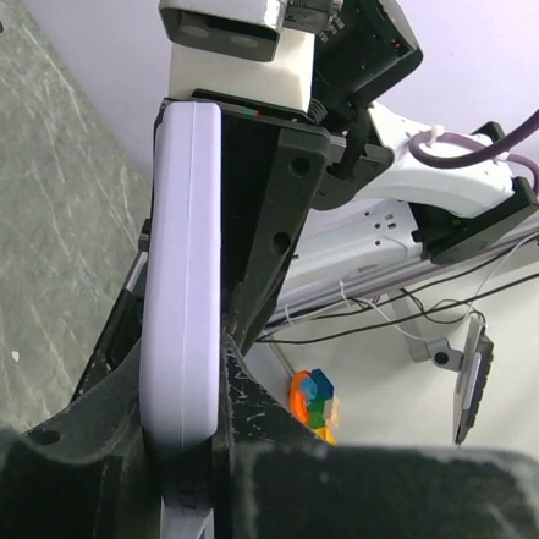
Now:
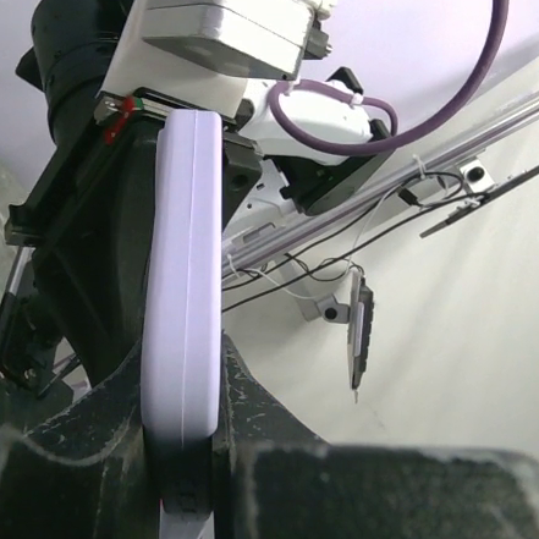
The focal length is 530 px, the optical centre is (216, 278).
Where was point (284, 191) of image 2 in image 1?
[415, 234]
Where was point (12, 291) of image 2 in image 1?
[129, 288]
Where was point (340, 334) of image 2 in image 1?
[448, 381]
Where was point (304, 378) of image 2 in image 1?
[401, 420]
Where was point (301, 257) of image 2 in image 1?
[417, 294]
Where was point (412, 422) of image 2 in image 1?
hidden
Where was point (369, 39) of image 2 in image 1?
[527, 74]
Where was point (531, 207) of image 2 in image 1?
out of view
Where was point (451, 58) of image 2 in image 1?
out of view
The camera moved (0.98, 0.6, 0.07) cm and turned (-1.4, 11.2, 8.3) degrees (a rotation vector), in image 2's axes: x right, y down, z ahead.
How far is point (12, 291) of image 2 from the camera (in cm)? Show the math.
In image 1: (129, 288)
Lens distortion: small
With the camera's turn undone = (129, 288) rotated by (1.4, -11.2, -8.3) degrees = (20, 296)
Parallax in x = 20 - 12 = 8 px, too small to triangulate
Depth ≈ 63.3 cm
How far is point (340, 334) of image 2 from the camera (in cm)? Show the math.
In image 1: (448, 381)
Lens distortion: small
With the camera's turn undone = (448, 381) rotated by (1.4, -11.2, -8.3) degrees = (343, 336)
Parallax in x = 343 - 340 = 3 px, too small to triangulate
Depth ≈ 132.8 cm
